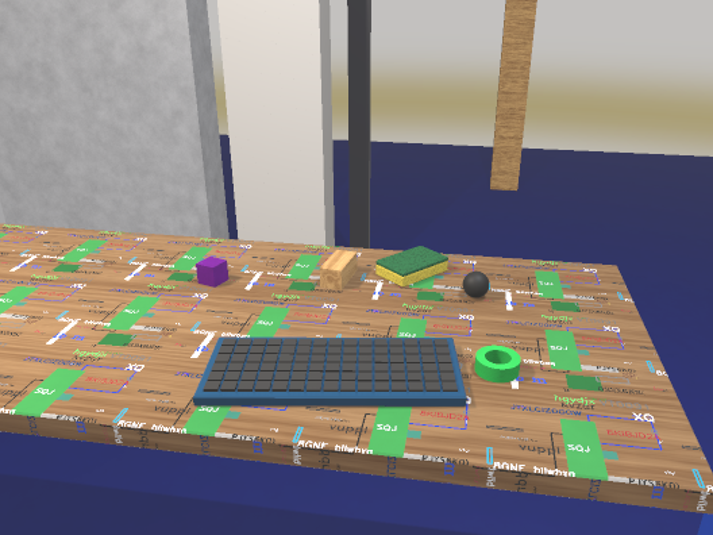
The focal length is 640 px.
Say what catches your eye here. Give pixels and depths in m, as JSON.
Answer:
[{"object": "block", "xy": [212, 272], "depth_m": 0.972}, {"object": "sponge", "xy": [411, 265], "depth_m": 0.996}, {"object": "ball", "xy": [476, 284], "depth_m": 0.922}]

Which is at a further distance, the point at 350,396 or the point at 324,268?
the point at 324,268

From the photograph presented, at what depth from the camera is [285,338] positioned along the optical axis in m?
0.808

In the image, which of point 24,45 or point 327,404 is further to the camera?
point 24,45

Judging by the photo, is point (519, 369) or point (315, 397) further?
point (519, 369)

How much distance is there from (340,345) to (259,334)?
125 millimetres

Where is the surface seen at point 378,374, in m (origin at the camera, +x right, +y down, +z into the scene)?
(0.026, 0.124, 0.731)

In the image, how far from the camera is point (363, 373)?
2.408ft

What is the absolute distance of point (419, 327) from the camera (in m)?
0.865

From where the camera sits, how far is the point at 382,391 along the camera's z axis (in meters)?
0.705

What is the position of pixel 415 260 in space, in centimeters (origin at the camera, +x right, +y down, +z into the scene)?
(9.4, -1.2, 101.5)

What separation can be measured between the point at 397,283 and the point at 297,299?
157mm

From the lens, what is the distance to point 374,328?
863mm

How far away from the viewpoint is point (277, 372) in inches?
29.06

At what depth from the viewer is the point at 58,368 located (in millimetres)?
781

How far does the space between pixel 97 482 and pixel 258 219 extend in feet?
3.543

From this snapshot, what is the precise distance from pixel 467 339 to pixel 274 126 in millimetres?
1608

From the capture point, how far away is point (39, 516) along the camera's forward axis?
162.1 centimetres
